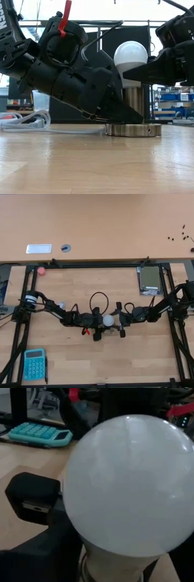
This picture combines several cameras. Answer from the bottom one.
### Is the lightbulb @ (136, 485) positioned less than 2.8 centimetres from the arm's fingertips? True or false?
False

